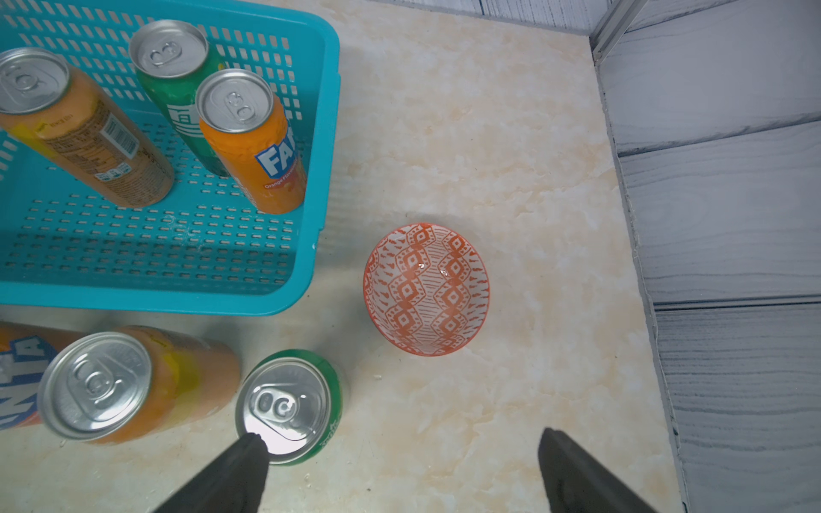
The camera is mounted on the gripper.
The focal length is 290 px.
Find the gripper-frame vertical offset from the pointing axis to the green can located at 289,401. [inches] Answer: down 2 inches
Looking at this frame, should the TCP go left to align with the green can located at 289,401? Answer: yes
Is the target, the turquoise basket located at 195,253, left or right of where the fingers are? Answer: left
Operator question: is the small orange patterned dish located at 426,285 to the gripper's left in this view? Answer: no
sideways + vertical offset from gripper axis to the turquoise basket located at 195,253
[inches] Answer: left 8 inches and down 1 inch
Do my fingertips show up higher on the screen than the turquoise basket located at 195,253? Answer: no
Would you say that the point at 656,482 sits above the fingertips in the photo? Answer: no
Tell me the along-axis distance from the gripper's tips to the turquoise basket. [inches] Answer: approx. 8 inches
